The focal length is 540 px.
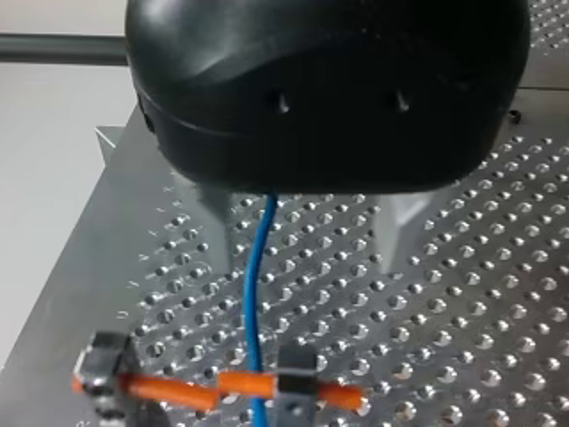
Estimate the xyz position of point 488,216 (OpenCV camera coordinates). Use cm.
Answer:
(12.4, 0.2, 33.5)

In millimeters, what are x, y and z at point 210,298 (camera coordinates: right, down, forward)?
(-41, 46, 294)

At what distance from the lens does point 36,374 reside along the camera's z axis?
263 millimetres

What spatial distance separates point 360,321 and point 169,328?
0.100 metres

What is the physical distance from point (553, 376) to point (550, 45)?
337 mm

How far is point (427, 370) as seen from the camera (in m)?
0.263

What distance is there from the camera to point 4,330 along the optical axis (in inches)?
42.88

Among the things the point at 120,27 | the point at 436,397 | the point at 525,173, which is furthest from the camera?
the point at 120,27

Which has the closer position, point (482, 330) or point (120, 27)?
point (482, 330)

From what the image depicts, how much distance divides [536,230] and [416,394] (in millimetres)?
137

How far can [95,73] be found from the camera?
177.4cm

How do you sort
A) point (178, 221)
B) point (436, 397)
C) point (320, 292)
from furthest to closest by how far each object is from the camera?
1. point (178, 221)
2. point (320, 292)
3. point (436, 397)

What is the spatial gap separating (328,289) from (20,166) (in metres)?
1.376

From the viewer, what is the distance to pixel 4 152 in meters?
1.487

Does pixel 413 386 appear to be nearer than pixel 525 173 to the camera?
Yes

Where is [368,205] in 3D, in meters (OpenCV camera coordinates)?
(0.053, -0.005, 0.342)

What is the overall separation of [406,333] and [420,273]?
4.0cm

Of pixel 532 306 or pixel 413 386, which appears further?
pixel 532 306

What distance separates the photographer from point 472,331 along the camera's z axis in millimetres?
278

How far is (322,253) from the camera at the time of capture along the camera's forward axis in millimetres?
316

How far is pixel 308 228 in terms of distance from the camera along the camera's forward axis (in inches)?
13.04

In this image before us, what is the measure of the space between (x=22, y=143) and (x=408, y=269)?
4.839 feet

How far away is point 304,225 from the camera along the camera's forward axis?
1.087 ft
